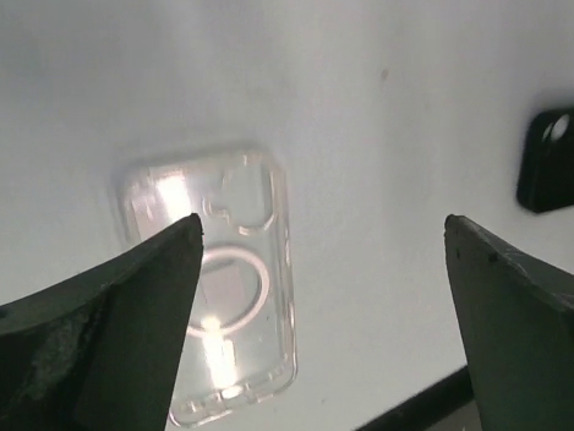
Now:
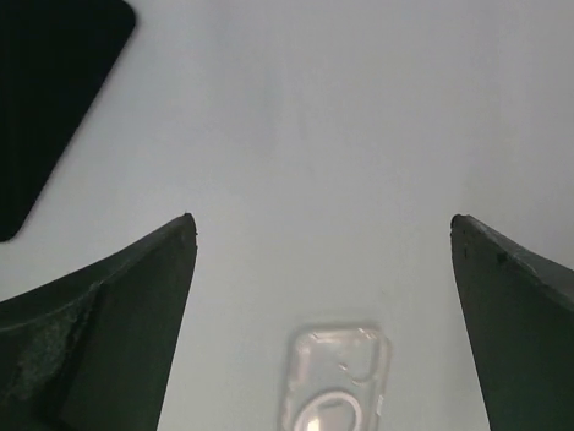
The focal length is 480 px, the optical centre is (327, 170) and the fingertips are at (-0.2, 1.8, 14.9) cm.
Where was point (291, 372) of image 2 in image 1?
[132, 238]
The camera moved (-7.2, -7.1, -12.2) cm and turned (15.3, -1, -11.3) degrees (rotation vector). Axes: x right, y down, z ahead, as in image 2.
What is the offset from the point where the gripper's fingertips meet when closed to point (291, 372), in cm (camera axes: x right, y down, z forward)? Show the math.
In image 1: (132, 238)
Lens distortion: small
With the camera's turn undone = (132, 238) rotated by (-15.3, 1, 11.3) degrees = (106, 333)
Parallax in x = 106 - 291 = -185 px
Pixels from centre = 106 - 327 = -221 px
Depth = (focal length * move right - pixels from centre * move ahead) / parallax = (480 * (-7.2) - (-221) * (-12.2)) / (-185) = (-3456 - 2696.2) / (-185) = -6152.2 / (-185) = 33.3 cm
Right of the camera = (x - centre x) * depth / focal length = (291 - 327) * 33.3 / 480 = -2.5 cm
Down from the camera = (y - centre y) * depth / focal length = (372 - 170) * 33.3 / 480 = 14.0 cm
Offset = (right, down, depth) - fingertips = (-2.5, 14.0, 33.3) - (-0.2, 1.8, 14.9) = (-2.3, 12.2, 18.4) cm
Is that point where the fingertips would close? no
